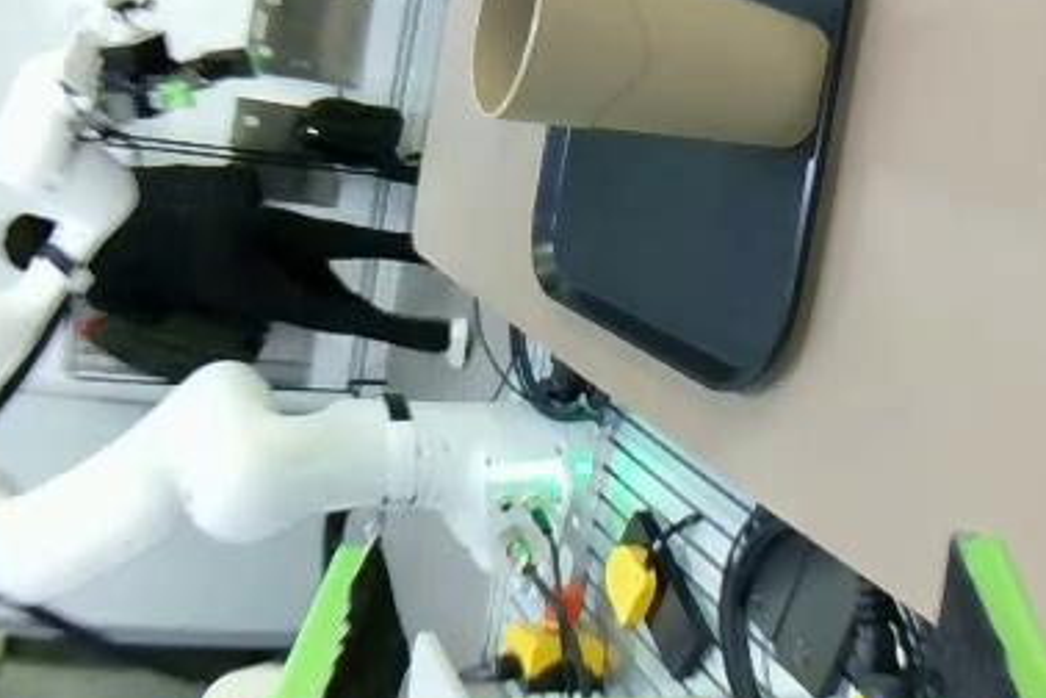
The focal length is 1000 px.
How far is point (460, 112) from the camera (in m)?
1.013
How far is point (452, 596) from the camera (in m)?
3.506
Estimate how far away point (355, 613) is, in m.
0.122
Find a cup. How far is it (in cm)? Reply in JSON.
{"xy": [593, 37], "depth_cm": 40.2}
